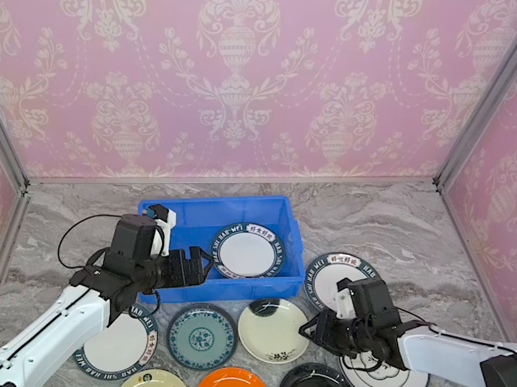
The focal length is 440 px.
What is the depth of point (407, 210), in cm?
117.3
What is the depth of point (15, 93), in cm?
106.2
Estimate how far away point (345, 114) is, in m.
1.10
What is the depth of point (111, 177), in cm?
127.2
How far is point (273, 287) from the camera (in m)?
1.01
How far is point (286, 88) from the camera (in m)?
1.04
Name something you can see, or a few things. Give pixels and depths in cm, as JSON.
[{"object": "teal patterned plate", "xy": [199, 337], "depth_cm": 94.0}]
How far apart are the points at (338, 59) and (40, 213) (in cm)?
83.4
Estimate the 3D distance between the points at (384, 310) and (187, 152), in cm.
66.8
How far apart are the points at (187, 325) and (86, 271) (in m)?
0.38
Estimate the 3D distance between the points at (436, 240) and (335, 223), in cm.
25.2
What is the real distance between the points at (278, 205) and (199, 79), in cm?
35.4
